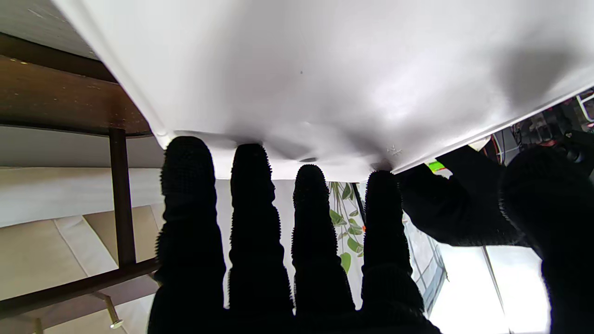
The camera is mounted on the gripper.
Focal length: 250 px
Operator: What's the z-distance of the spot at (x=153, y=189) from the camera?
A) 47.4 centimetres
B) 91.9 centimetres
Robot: A) 47.4 centimetres
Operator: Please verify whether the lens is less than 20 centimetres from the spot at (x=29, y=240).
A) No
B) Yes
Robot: A) No
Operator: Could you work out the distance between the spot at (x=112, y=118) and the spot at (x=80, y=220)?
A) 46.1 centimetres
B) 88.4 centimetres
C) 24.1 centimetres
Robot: C) 24.1 centimetres
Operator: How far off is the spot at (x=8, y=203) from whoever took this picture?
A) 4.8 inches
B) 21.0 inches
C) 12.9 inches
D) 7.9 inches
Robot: C) 12.9 inches
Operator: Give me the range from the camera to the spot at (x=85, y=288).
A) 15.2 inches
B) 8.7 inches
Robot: B) 8.7 inches
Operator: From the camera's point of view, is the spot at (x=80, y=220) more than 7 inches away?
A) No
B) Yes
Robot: B) Yes
